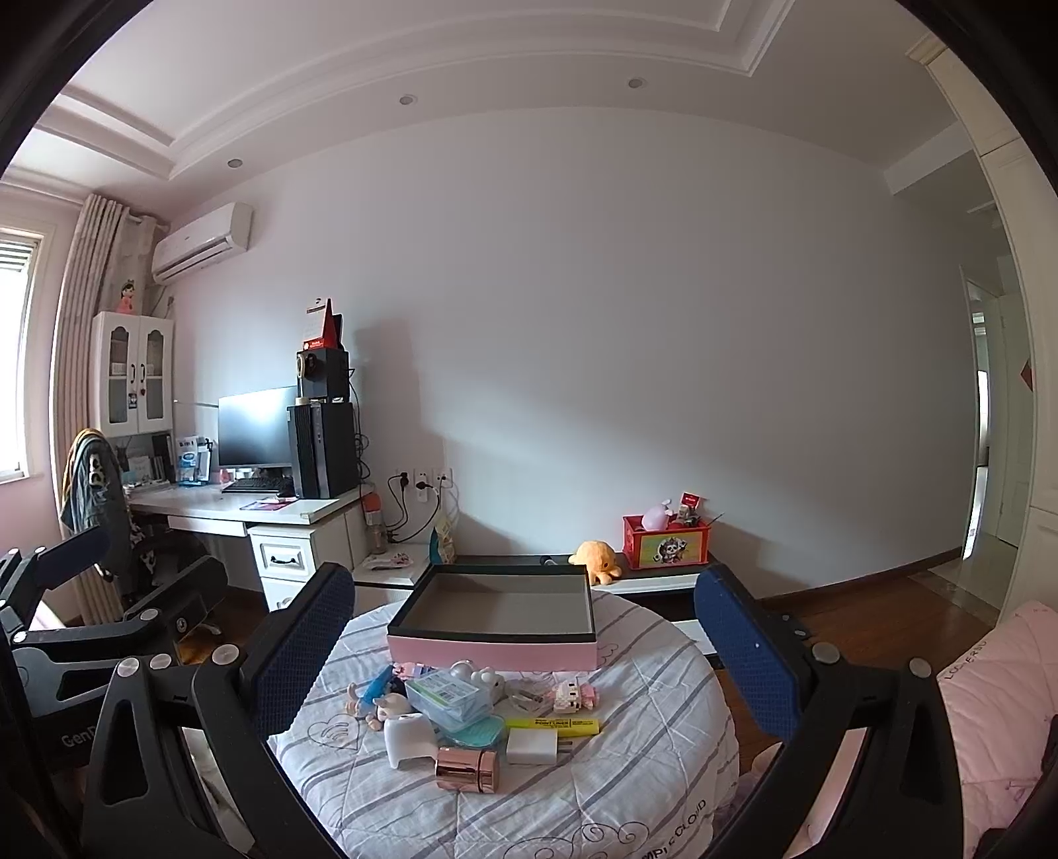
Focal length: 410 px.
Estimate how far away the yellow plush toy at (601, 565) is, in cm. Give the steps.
Actual size ≈ 17.5 cm
Edge pixels: (580, 545), (614, 578)
Size in pixels = √((614 - 580)² + (578 - 545)²) = 47 px
Depth = focal length · actual size / size in pixels = 410 · 17.5 / 47 = 152.7 cm
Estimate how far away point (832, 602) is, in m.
1.607
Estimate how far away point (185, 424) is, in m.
1.826
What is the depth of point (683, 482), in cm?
166.8
